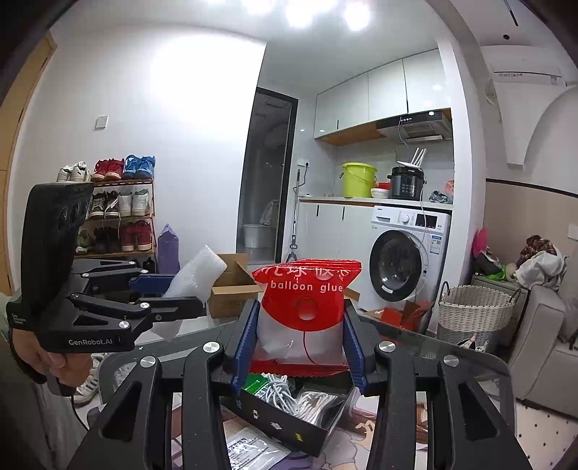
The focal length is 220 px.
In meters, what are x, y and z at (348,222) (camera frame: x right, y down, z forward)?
(0.438, -0.239, 1.919)

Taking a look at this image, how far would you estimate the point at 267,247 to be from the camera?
2.62 metres

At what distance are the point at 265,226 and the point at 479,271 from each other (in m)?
2.17

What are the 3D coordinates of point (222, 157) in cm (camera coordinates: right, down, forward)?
(-55.4, -67.3, 144.7)

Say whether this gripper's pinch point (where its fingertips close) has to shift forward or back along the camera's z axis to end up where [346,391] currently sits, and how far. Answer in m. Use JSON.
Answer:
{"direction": "forward", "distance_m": 0.145}

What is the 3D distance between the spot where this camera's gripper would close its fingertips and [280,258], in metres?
2.46

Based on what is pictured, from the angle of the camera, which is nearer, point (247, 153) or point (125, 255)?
point (125, 255)

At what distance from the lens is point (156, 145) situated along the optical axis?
3.807 feet

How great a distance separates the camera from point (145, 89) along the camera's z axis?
968mm

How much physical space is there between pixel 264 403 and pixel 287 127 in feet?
8.90

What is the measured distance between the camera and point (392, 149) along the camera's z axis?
2.01 meters

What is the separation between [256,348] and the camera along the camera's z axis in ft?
0.34

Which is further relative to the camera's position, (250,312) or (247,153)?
(247,153)

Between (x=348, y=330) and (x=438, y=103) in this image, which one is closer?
(x=348, y=330)

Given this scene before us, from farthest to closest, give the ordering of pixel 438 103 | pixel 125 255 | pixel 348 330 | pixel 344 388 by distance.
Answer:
pixel 438 103 > pixel 125 255 > pixel 344 388 > pixel 348 330

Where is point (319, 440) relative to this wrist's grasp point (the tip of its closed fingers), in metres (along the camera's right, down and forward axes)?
(0.022, 0.172, 0.047)

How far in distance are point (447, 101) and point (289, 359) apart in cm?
190.3

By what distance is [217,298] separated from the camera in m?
1.27

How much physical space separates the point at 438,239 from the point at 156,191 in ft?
6.04

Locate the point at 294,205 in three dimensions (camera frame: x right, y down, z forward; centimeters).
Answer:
(-4.5, -50.9, 253.6)

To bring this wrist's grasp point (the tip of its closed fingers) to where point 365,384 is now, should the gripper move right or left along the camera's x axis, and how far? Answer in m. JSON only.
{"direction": "right", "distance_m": 0.022}

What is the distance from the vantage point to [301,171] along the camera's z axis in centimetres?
251.1

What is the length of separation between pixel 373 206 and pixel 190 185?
4.534 feet

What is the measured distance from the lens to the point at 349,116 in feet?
6.50

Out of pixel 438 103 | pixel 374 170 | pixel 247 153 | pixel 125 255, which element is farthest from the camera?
pixel 247 153

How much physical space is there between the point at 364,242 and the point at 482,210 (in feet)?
3.33

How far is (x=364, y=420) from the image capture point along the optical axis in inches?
9.71
